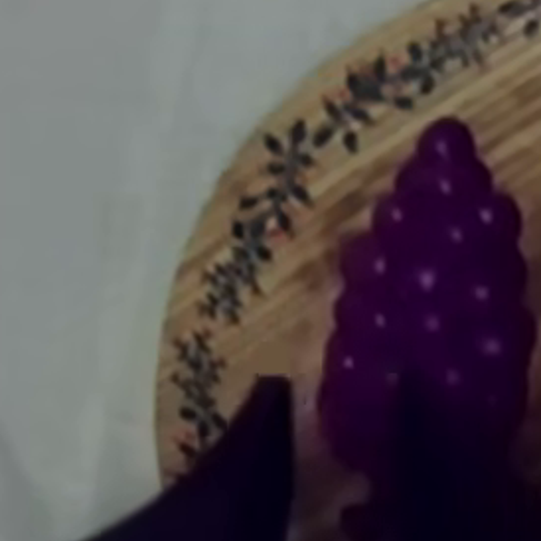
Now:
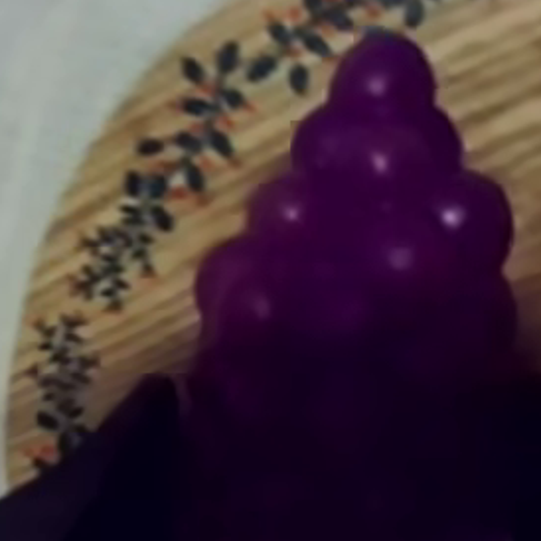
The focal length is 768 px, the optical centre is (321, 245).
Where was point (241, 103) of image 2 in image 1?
[311, 163]
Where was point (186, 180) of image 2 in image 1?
[277, 223]
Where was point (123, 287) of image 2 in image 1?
[238, 305]
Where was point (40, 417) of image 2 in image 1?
[182, 412]
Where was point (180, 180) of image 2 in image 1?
[273, 223]
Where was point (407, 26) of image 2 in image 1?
[423, 93]
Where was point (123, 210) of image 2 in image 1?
[233, 250]
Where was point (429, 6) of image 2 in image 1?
[436, 77]
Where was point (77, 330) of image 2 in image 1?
[206, 342]
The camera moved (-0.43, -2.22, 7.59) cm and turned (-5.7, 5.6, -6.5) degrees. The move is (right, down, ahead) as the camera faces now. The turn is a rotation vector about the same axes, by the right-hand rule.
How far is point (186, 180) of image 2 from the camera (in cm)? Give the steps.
Same point in image 1: (277, 223)
Lens distortion: small
Without the rotation = (277, 223) rotated by (5.7, -5.6, 6.5) degrees = (208, 136)
Shift in y = 136 − 180 = -44 px
Pixels from centre = 136 − 245 = -109 px
Depth = (focal length × move down − pixels from centre × move ahead) ÷ shift = (768 × (-2.22) − (-109) × 7.59) ÷ (-44) = (-1704.96 − (-827.31)) ÷ (-44) = -877.65 ÷ (-44) = 19.9 cm
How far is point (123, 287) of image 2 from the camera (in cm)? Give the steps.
Same point in image 1: (238, 305)
Lens distortion: small
Without the rotation = (238, 305) rotated by (5.7, -5.6, 6.5) degrees = (159, 215)
Shift in y = 215 − 287 = -72 px
Pixels from centre = 215 − 245 = -30 px
Depth = (focal length × move down − pixels from centre × move ahead) ÷ shift = (768 × (-2.22) − (-30) × 7.59) ÷ (-72) = (-1704.96 − (-227.7)) ÷ (-72) = -1477.26 ÷ (-72) = 20.5 cm
